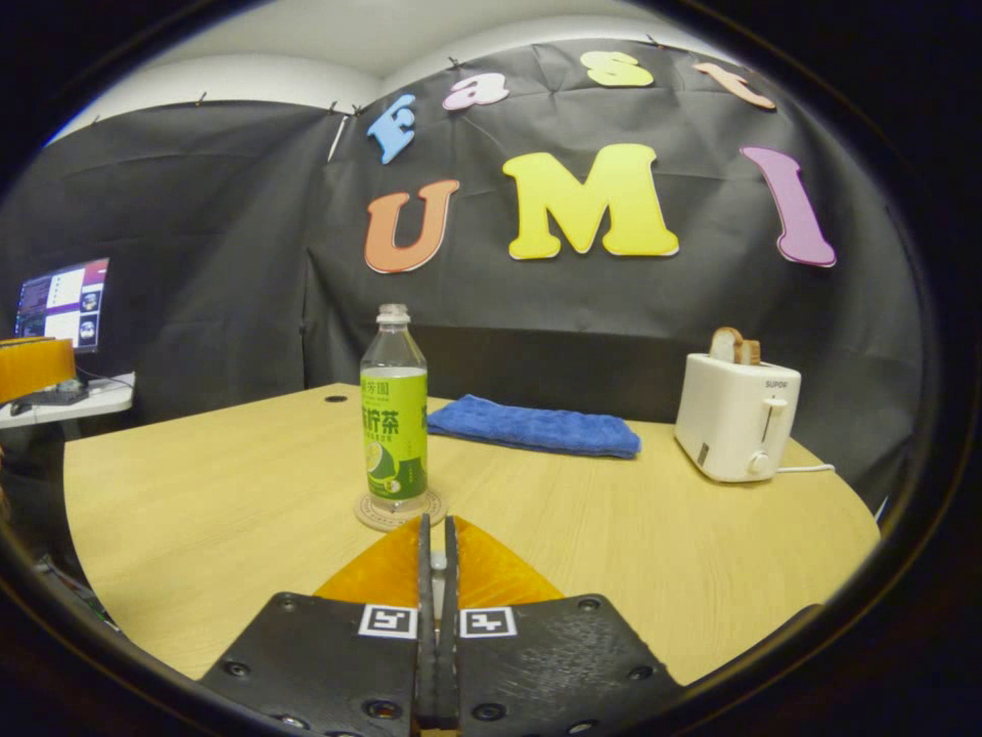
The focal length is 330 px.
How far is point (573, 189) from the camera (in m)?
0.546
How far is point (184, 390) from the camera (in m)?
0.771
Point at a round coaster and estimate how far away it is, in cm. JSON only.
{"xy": [384, 520], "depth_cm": 27.5}
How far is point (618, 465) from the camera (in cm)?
39.1
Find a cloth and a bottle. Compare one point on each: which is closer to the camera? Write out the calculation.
Cloth: pixel (556, 431), depth: about 48.0 cm
Bottle: pixel (393, 366), depth: about 25.4 cm
Comparison: 25.4 < 48.0
Answer: bottle
